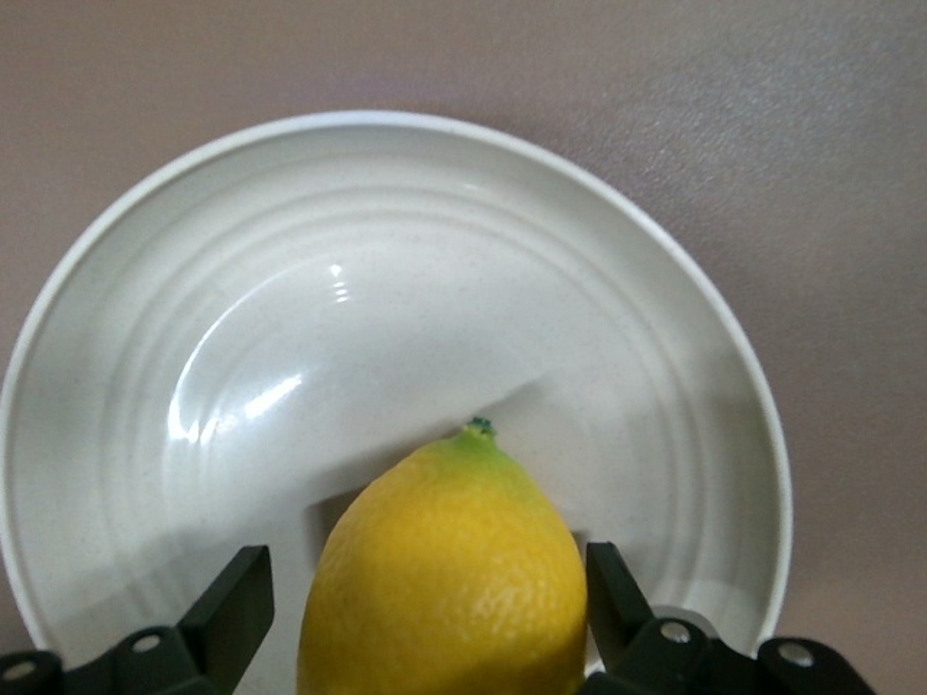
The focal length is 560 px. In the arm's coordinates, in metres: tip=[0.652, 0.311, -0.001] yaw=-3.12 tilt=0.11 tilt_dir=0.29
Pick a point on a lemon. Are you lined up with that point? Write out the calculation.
Lemon: pixel (446, 572)
Where the gripper would land: (430, 553)
Error right in the picture ≈ 0.013 m
Error up in the picture ≈ 0.026 m, after correcting for the viewing angle (in raw pixels, the point is below the landing spot)
Picture right, in the arm's axes = (cos(yaw), sin(yaw)) = (cos(-3.12), sin(-3.12)) = (-1.000, -0.022)
Picture up, in the arm's axes = (-sin(yaw), cos(yaw)) = (0.022, -1.000)
Move = error right × picture right + error up × picture up = 0.013 × (-1.000, -0.022) + 0.026 × (0.022, -1.000) = (-0.012, -0.026) m
Goal = tip + move = (0.652, 0.311) + (-0.012, -0.026) = (0.640, 0.285) m
Length of the move = √((-0.012)² + (-0.026)²) = 0.029 m
Lined up (within 0.02 m)? 0.029 ≥ 0.02, so no
